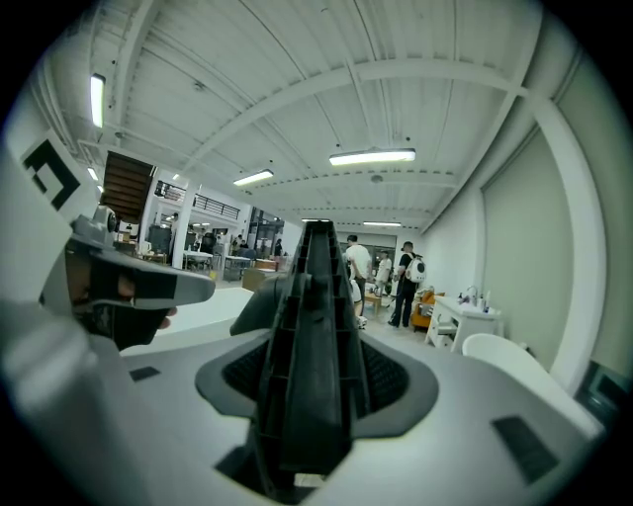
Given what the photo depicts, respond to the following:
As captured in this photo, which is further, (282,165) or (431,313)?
(282,165)

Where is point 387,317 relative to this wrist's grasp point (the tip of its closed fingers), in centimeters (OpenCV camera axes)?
(158.6, 136.8, 297.2)

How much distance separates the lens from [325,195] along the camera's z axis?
4014mm

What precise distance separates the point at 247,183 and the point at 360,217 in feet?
11.98

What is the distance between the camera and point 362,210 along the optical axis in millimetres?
4729

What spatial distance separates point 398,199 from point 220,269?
5.63m

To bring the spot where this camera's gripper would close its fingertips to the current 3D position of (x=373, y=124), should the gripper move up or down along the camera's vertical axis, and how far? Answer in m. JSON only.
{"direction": "up", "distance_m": 1.733}

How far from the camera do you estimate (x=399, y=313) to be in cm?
265.6

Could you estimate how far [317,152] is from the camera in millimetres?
2266

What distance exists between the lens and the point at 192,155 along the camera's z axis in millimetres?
2217

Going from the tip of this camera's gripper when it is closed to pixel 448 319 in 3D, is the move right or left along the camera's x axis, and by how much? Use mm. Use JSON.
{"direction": "right", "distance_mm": 1614}

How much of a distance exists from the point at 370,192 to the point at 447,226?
2.04 m

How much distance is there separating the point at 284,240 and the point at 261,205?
138.8 centimetres

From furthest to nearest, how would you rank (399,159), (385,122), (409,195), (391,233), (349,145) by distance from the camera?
(391,233), (409,195), (349,145), (399,159), (385,122)

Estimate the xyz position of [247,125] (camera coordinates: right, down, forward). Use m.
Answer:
(-1.033, -1.928, 1.666)

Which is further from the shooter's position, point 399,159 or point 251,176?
point 251,176

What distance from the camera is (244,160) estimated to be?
263.6 cm

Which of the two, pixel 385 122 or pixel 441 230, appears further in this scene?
pixel 441 230

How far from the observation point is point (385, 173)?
8.108 ft

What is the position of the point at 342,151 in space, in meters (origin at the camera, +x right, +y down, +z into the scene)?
(0.409, -1.706, 2.148)

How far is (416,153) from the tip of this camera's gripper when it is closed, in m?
2.79

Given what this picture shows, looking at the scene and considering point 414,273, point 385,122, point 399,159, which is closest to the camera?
point 385,122

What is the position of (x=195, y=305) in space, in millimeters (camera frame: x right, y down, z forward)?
(-1017, 420, 1002)

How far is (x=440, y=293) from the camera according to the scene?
2.74 meters

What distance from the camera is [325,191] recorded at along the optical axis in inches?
148.15

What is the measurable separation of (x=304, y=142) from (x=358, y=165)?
106.0 cm

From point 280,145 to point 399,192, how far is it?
2.75 meters
